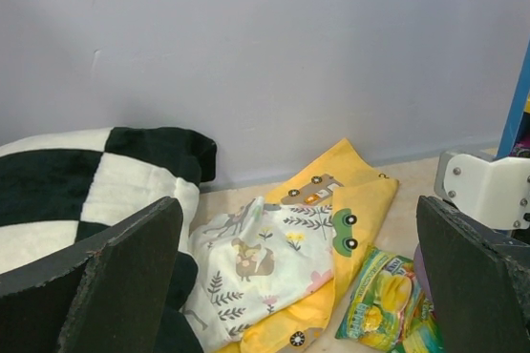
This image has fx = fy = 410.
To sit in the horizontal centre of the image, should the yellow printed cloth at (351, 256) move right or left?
left
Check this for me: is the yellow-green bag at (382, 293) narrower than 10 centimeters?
yes
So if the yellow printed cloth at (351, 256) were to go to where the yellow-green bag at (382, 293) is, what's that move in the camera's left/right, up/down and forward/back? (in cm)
right 2.9 centimeters, down 3.1 centimeters, back 6.1 centimeters
